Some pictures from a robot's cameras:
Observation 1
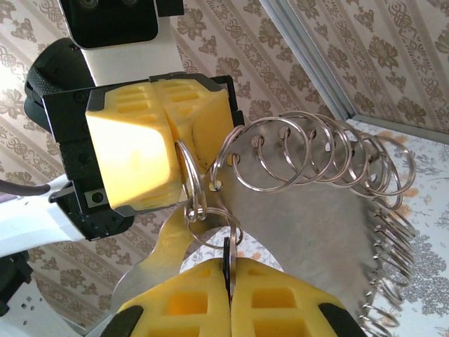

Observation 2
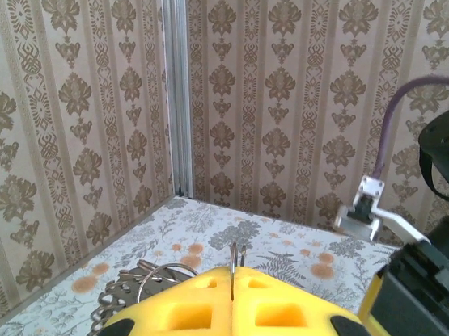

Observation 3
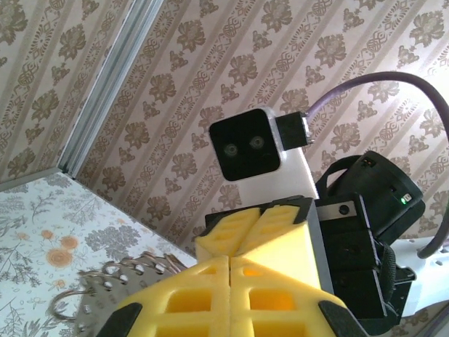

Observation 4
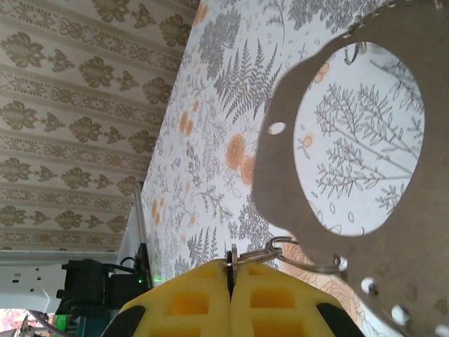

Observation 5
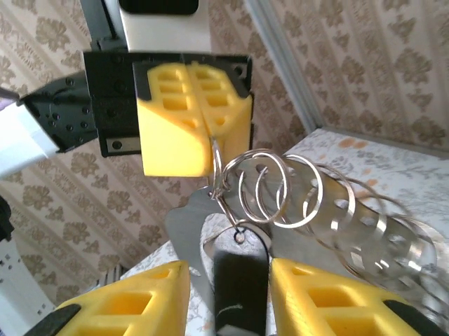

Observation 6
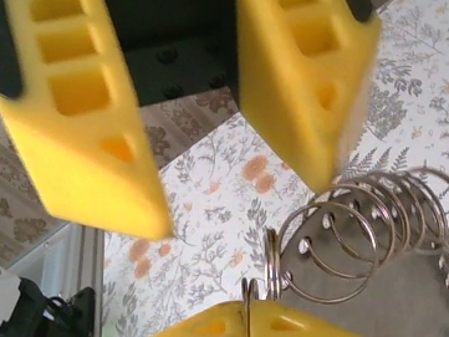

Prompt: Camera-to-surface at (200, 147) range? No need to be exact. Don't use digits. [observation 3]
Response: Sixty-nine centimetres

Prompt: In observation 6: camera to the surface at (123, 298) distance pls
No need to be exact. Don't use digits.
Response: Sixty-five centimetres

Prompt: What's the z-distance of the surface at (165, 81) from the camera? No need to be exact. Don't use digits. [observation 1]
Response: Twelve centimetres

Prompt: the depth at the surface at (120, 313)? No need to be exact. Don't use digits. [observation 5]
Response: Seven centimetres

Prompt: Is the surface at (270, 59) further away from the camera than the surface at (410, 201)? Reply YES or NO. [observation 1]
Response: YES

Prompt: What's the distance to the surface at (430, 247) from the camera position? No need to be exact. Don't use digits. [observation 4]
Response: Thirteen centimetres

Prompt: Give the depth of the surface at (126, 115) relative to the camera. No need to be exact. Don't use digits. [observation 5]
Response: Sixteen centimetres

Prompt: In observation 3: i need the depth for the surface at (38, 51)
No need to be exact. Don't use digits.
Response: Forty-six centimetres

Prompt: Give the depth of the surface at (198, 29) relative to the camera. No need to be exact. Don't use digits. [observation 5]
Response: Sixteen centimetres

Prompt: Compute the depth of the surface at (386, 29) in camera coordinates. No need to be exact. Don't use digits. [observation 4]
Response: Seventeen centimetres

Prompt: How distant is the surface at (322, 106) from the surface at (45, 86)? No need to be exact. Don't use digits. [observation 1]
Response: Seventy centimetres

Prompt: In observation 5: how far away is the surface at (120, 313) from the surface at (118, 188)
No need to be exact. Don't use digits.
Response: Seventy-two centimetres

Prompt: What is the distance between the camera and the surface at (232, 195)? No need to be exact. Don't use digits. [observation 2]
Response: Eighty-five centimetres

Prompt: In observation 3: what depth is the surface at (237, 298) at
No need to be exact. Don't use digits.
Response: Seven centimetres

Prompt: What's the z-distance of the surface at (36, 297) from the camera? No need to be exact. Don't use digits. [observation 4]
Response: Forty-two centimetres

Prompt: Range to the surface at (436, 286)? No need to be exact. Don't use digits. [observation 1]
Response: Thirty-three centimetres

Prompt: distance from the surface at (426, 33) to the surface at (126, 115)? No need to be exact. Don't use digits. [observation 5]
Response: Forty-eight centimetres

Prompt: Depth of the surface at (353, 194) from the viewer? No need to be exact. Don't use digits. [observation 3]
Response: Seventeen centimetres

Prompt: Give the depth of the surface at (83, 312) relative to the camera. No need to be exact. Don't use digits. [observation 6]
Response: Sixty-six centimetres

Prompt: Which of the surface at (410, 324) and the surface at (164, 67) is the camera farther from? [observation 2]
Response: The surface at (164, 67)

